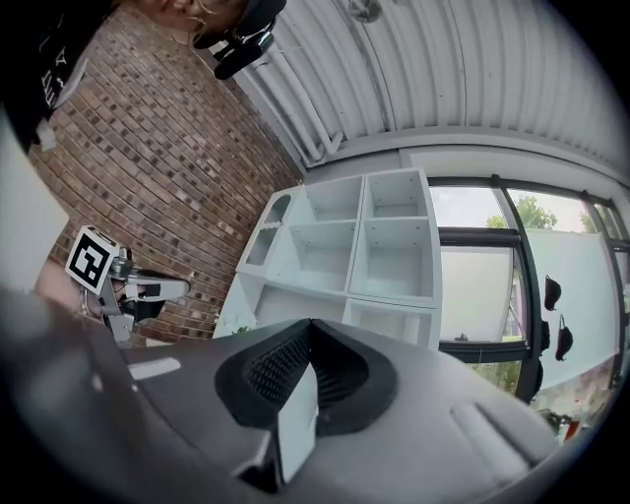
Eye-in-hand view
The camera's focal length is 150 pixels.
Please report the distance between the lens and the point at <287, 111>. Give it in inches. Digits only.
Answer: 36.3
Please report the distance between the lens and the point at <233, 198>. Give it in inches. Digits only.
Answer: 36.1
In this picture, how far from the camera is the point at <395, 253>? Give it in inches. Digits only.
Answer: 27.0
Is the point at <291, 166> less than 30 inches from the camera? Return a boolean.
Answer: false
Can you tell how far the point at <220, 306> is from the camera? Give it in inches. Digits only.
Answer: 33.5
